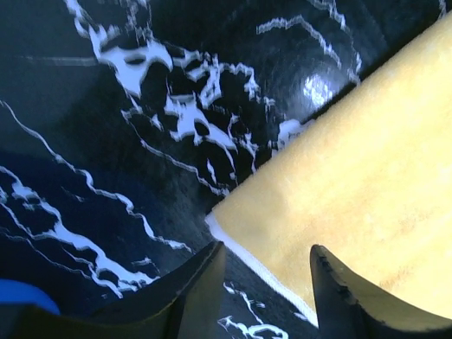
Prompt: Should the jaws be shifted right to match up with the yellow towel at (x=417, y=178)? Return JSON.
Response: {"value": true}

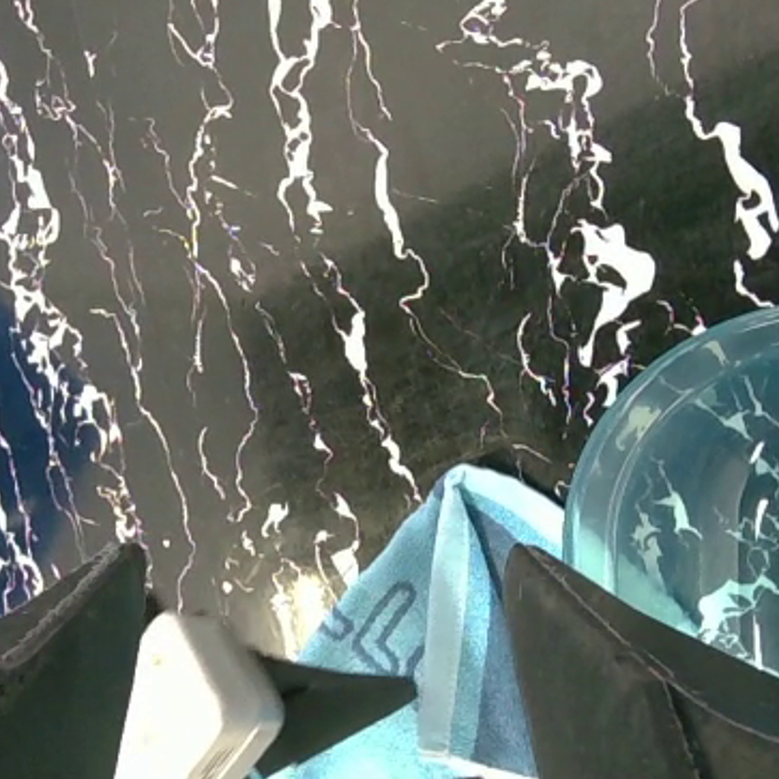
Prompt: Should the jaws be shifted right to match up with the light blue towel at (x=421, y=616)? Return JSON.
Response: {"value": true}

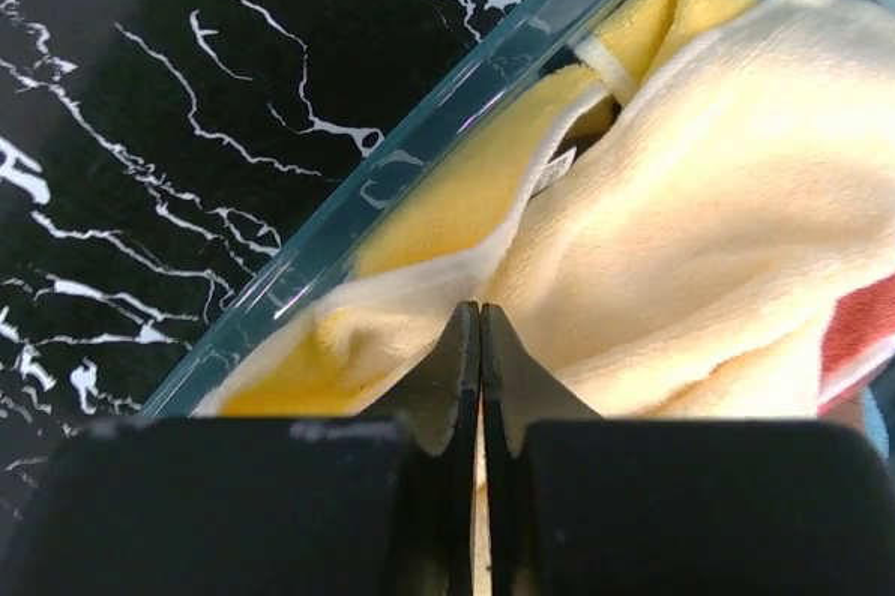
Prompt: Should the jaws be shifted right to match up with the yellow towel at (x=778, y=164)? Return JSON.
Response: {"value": true}

